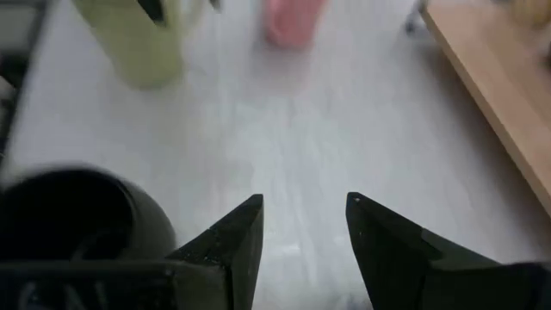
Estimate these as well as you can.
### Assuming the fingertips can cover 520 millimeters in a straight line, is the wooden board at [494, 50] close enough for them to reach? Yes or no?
Yes

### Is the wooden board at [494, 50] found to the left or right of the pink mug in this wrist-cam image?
Right

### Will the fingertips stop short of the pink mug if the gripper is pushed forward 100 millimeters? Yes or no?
Yes

